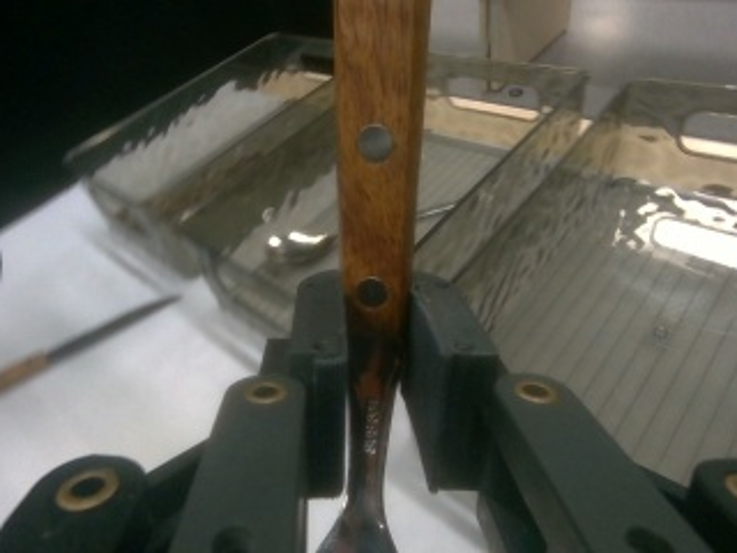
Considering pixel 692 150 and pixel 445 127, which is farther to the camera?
pixel 445 127

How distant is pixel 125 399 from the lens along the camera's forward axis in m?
0.317

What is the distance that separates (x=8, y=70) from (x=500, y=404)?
1.943 ft

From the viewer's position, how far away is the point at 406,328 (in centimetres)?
8.9

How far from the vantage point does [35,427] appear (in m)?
0.312

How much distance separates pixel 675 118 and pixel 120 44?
1.756 feet

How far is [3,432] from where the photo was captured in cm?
31.3

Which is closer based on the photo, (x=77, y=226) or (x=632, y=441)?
(x=632, y=441)

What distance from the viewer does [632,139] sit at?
359 millimetres

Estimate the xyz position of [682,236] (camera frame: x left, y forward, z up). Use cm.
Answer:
(-20.1, 33.7, 2.6)

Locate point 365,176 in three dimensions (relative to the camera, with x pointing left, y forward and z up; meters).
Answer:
(0.001, 0.074, 0.015)

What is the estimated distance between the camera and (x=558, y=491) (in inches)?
2.06

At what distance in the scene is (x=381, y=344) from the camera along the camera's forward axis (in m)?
0.088

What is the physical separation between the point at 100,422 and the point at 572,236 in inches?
13.05

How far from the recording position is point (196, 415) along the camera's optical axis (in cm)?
29.9

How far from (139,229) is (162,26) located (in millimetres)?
308

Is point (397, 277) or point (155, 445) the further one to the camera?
point (155, 445)

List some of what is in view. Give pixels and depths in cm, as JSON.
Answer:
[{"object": "fork", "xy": [378, 148], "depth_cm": 7.2}]
